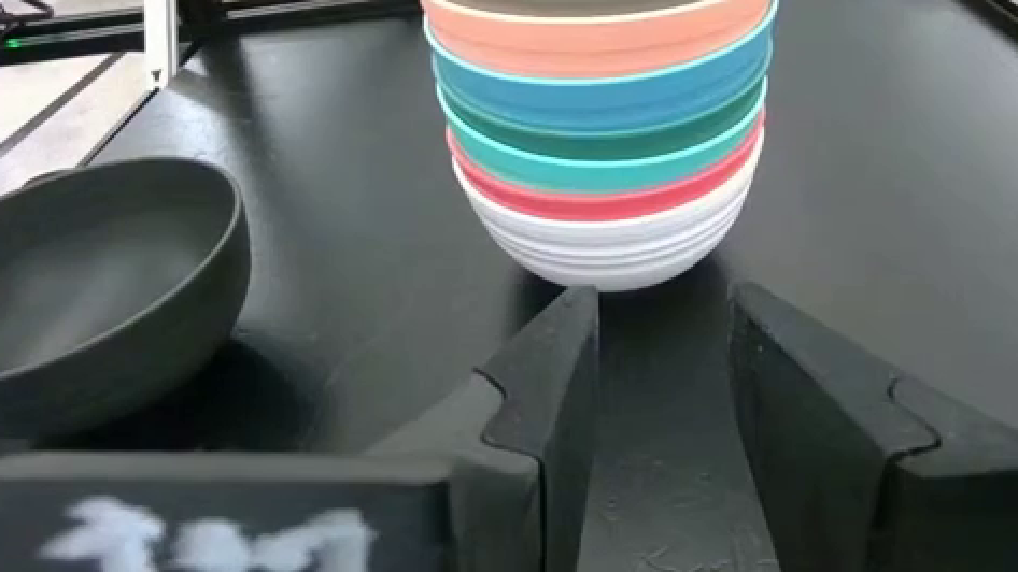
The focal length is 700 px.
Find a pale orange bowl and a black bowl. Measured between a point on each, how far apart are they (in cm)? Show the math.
Pale orange bowl: at (635, 41), depth ≈ 23.3 cm
Black bowl: at (76, 289), depth ≈ 36.0 cm
Gap in the image plane ≈ 30.2 cm
Depth gap = 36.0 − 23.3 = 12.7 cm
Total distance = √(gap in the image plane² + depth gap²) = √(30.2² + 12.7²) = 32.8 cm
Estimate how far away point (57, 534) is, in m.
0.035
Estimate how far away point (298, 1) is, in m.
0.774
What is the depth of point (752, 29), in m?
0.253
